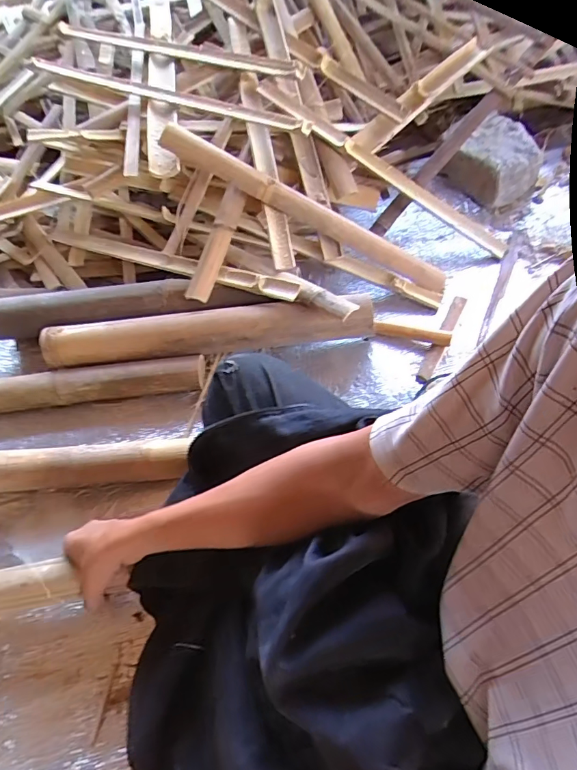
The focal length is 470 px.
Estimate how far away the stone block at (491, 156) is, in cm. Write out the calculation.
Edge pixels: (524, 127), (467, 196)
True span ≈ 18.0 cm
Apparent span = sqrt((524 - 467)^2 + (196 - 127)^2) = 89 px
Depth = focal length * true span / apparent span = 470 * 18.0 / 89 = 95.1 cm
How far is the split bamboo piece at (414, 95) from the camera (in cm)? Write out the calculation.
Edge pixels: (361, 147), (478, 45)
True span ≈ 28.3 cm
Apparent span = sqrt((478 - 361)^2 + (147 - 45)^2) = 155 px
Depth = focal length * true span / apparent span = 470 * 28.3 / 155 = 85.8 cm
